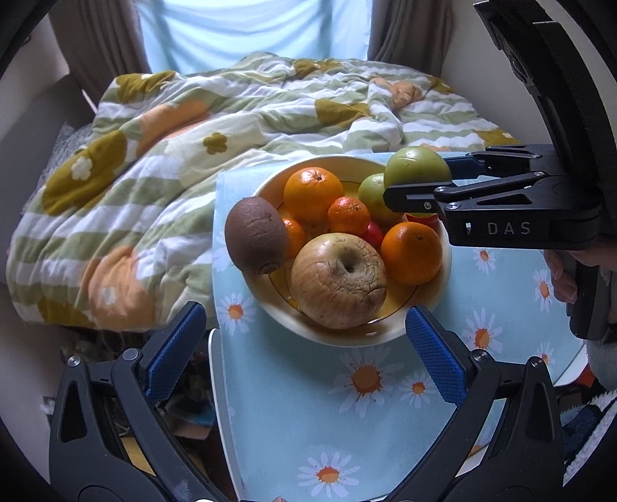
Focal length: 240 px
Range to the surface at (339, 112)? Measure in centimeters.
61.0 centimeters
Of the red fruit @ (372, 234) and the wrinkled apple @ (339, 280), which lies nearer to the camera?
the wrinkled apple
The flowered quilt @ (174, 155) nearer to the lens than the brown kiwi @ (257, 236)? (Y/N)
N
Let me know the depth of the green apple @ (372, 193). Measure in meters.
0.212 meters
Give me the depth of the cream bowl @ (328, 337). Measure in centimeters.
15.8 centimeters
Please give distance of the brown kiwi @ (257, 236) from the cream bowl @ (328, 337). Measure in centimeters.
8.8 centimeters
